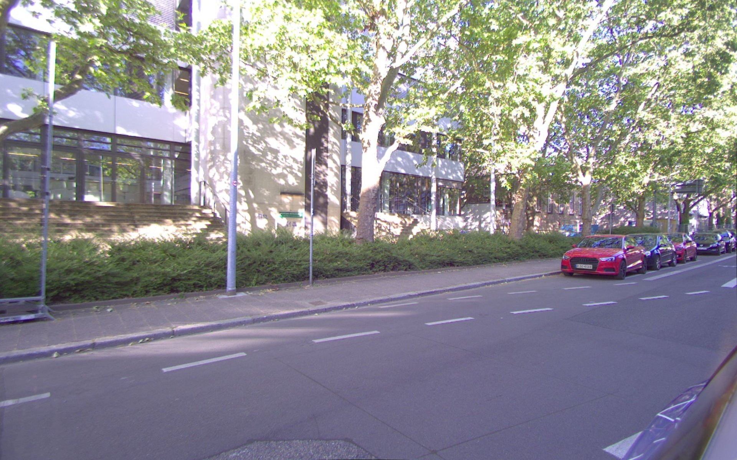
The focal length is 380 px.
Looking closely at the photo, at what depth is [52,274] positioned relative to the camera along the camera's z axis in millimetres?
6417

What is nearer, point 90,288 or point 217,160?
point 90,288

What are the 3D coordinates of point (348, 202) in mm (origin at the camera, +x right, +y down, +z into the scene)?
(-860, -1259, 21452)

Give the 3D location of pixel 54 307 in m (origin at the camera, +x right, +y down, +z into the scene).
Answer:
(-5.08, 1.29, 6.26)

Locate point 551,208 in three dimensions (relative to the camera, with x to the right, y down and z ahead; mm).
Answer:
(25849, -2242, 52338)

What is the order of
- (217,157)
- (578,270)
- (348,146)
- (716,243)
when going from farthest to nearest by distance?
(716,243), (348,146), (217,157), (578,270)

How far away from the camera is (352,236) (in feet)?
42.2

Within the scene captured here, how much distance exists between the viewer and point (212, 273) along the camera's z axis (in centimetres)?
803

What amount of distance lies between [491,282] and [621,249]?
4818 millimetres

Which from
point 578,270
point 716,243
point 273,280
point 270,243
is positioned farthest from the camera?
point 716,243

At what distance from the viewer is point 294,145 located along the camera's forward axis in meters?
18.2

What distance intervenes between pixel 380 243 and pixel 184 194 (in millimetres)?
14808

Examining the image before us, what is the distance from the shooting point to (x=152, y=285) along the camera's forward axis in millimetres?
7341

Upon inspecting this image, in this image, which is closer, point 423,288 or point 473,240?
point 423,288

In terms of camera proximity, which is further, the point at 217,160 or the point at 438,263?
the point at 217,160

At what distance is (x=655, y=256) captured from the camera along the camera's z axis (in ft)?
49.4

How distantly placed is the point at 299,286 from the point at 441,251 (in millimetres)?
5756

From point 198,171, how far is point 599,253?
50.9 ft

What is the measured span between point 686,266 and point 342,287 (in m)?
15.2

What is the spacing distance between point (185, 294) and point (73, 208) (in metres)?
8.47

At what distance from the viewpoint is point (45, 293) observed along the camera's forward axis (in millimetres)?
5893

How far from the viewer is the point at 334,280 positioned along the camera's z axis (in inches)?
388

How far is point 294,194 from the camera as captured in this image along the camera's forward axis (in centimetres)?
1817
